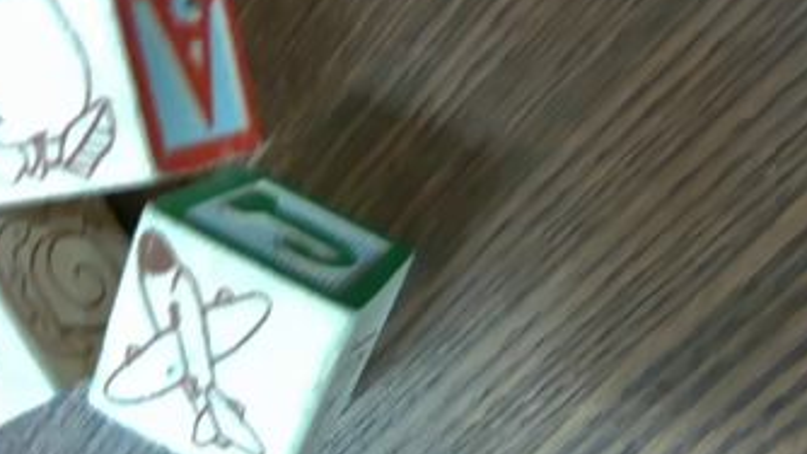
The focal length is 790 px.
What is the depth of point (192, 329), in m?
0.10
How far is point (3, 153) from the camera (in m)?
0.10
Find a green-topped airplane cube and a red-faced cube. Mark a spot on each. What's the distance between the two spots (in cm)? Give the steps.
Green-topped airplane cube: pixel (247, 329), depth ~ 9.7 cm
Red-faced cube: pixel (83, 63), depth ~ 9.1 cm
Difference in the image plane ~ 3.6 cm
Depth difference = 9.7 - 9.1 = 0.6 cm
Straight-line distance = sqrt(difference in the image plane**2 + depth difference**2) = sqrt(3.6**2 + 0.6**2) = 3.6 cm
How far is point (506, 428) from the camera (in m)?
0.13
